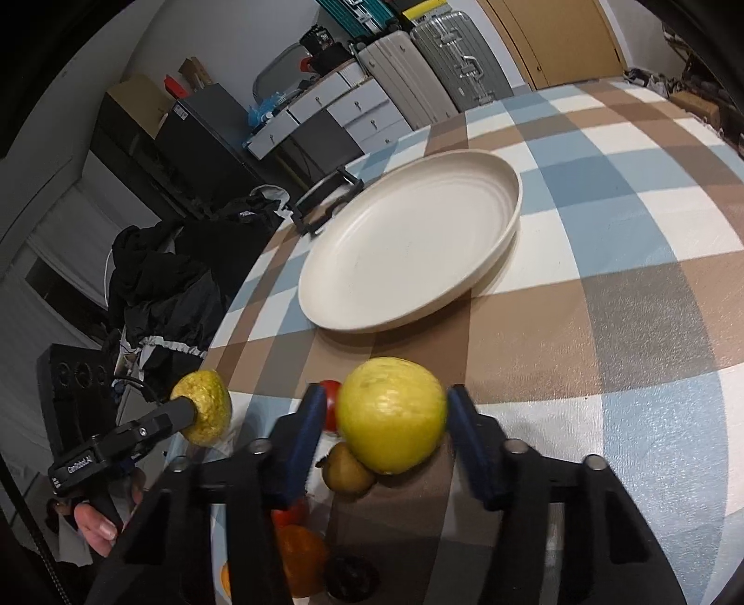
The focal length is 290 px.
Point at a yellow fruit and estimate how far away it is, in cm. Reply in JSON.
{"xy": [391, 404], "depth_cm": 10.3}
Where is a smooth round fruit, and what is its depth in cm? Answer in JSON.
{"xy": [303, 549], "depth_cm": 9.4}
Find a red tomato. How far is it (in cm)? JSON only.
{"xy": [298, 513], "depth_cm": 13.4}
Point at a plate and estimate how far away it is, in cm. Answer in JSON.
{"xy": [419, 236], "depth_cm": 22.3}
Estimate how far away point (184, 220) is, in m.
0.776
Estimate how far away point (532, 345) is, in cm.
12.6
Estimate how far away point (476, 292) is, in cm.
16.4
